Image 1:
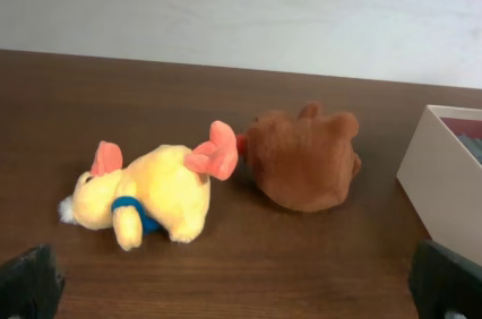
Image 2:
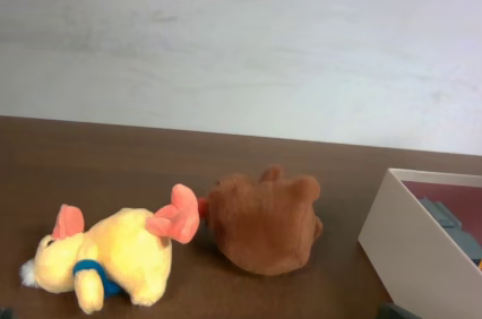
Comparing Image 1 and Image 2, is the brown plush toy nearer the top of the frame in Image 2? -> No.
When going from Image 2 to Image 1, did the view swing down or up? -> Down.
